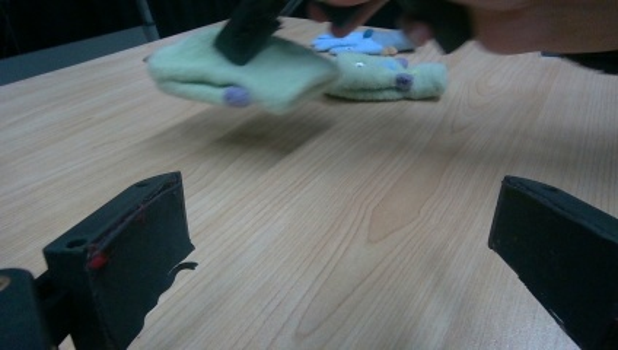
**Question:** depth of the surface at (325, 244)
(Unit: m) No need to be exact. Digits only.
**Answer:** 0.16

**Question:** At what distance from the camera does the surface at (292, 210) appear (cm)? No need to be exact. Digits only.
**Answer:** 18

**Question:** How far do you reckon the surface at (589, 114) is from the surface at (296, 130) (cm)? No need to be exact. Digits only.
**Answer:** 24

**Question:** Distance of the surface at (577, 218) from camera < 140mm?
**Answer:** Yes

